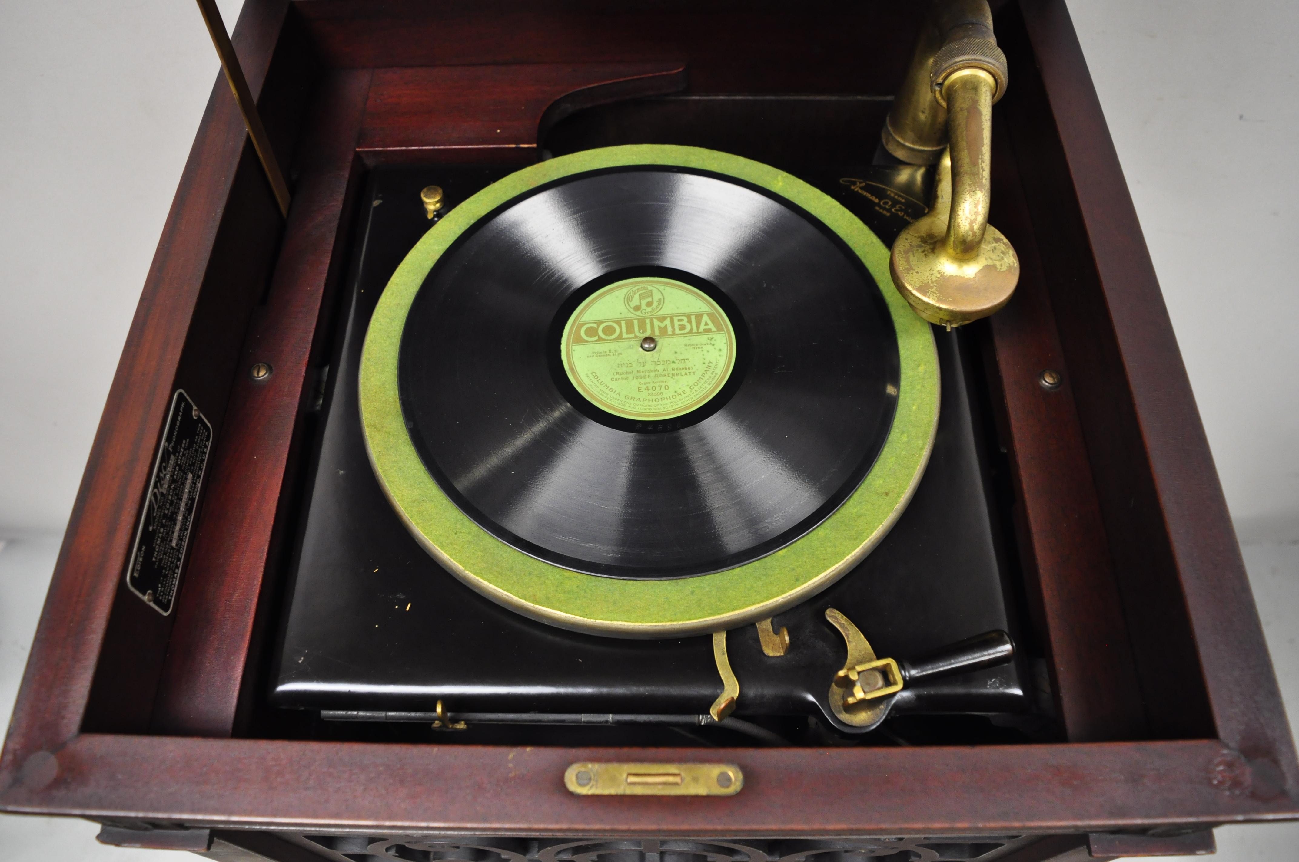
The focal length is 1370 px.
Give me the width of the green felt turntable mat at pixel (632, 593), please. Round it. 0.27 m
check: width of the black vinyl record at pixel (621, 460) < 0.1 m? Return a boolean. False
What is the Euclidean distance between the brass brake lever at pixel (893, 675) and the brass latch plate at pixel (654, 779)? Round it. 0.12 m
